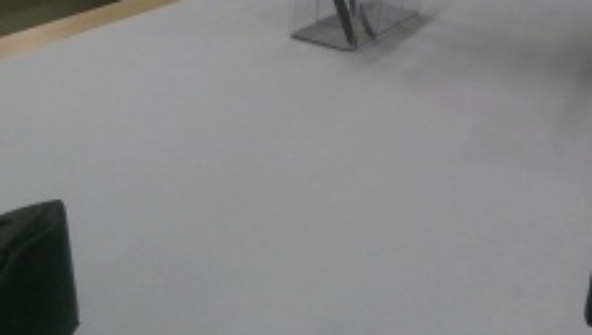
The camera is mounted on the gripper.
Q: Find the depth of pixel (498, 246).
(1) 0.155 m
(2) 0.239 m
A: (2)
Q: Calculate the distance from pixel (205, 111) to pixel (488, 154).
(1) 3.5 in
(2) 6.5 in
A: (2)
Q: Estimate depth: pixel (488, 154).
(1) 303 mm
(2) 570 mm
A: (1)
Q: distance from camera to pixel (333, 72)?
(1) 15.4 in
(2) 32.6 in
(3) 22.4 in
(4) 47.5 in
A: (1)
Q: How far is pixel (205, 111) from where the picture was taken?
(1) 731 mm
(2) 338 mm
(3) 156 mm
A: (2)
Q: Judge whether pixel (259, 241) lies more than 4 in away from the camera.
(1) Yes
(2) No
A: (1)
